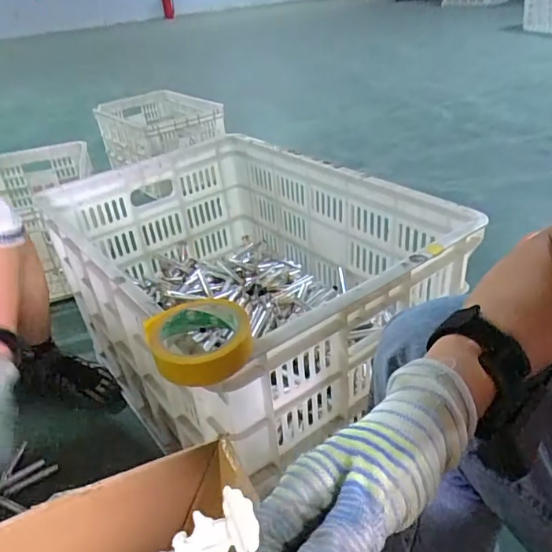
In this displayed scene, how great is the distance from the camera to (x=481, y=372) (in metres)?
0.313

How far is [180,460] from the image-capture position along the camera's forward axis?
43.9cm

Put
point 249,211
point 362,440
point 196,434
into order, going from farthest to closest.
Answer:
point 249,211 → point 196,434 → point 362,440

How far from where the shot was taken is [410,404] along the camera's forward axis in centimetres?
27.6

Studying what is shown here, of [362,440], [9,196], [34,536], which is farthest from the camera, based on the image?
[9,196]

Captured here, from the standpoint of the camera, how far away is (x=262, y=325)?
3.049 feet

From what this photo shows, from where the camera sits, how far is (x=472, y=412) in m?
0.295

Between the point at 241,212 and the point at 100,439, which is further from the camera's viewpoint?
the point at 241,212

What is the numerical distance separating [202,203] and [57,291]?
50.4 cm

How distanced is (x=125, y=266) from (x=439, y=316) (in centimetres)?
81.2

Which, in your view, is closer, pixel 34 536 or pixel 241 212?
pixel 34 536

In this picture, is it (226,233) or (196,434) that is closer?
(196,434)

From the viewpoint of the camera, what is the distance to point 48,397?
95.4 cm

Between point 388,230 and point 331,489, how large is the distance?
25.99 inches

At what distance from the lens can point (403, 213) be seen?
81.3 cm

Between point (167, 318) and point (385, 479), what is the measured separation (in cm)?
33.0

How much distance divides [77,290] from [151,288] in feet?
0.480

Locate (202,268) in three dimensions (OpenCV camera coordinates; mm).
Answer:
(-161, -16, 1090)

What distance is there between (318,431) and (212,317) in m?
0.243

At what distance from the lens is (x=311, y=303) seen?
0.943 meters

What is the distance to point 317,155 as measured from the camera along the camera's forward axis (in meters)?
2.022

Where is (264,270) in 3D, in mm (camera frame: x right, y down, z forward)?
(-25, -11, 1082)

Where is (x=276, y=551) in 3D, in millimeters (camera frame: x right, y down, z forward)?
(0, 123, 222)
